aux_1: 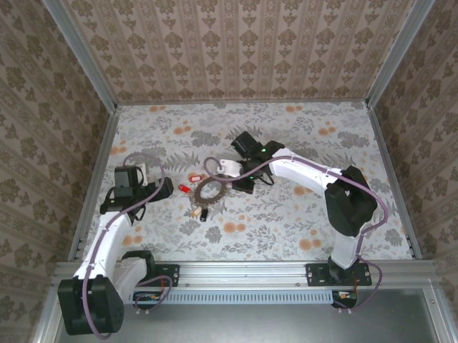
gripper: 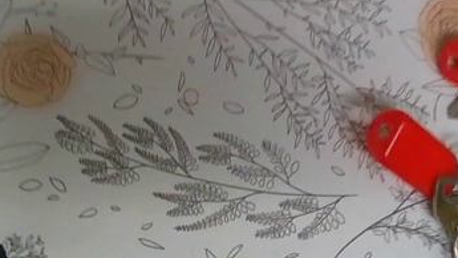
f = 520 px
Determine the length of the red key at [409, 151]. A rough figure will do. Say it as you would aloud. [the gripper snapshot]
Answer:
Four centimetres.
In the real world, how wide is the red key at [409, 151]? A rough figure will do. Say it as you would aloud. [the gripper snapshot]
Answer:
Two centimetres.
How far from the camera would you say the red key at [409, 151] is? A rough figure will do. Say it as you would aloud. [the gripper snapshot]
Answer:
Twenty centimetres.
